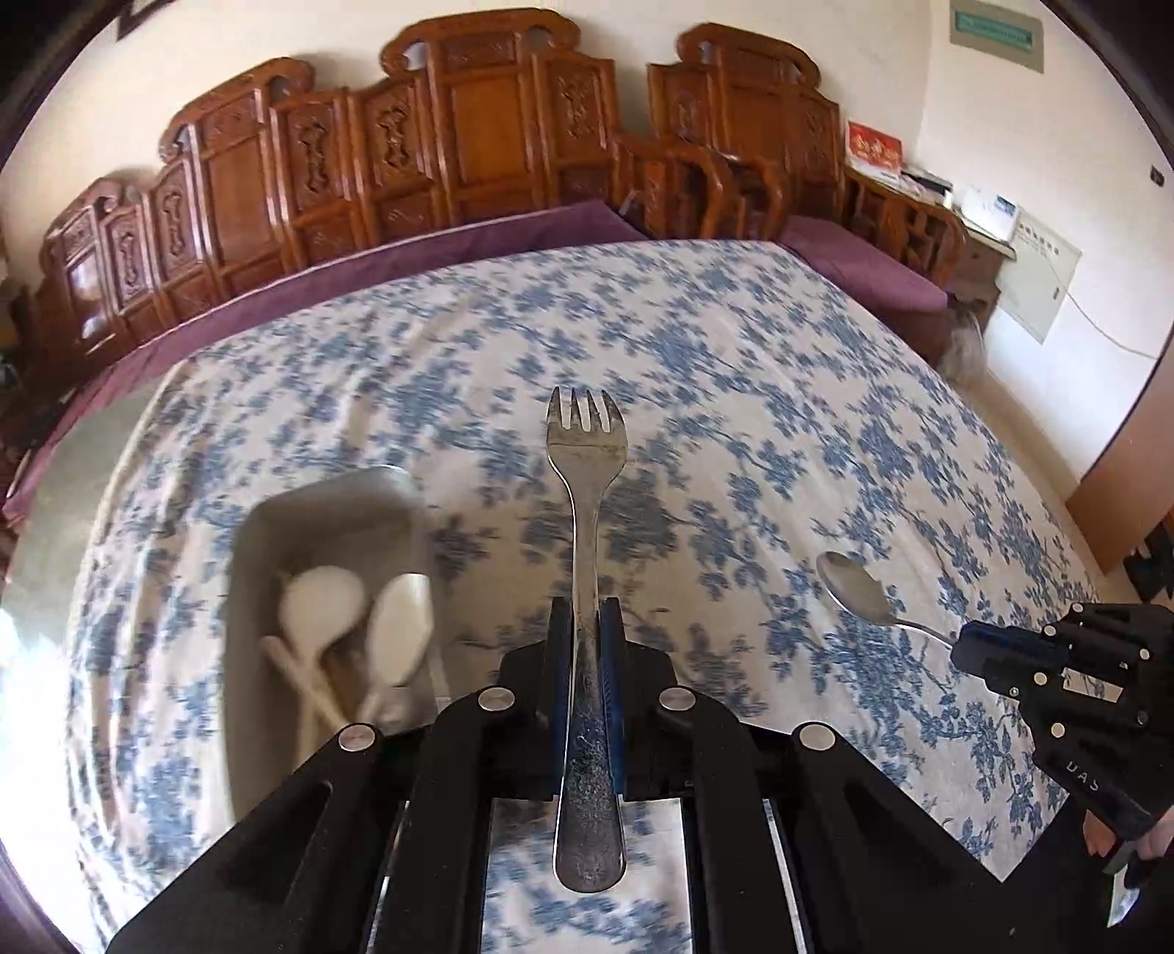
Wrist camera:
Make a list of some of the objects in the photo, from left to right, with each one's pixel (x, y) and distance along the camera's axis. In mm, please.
- white plastic spoon: [321, 605], 219 mm
- gray plastic tray: [370, 523], 265 mm
- white plastic spoon: [401, 622], 218 mm
- purple seat cushion: [591, 222], 931 mm
- blue floral tablecloth: [773, 423], 338 mm
- purple seat cushion: [880, 283], 785 mm

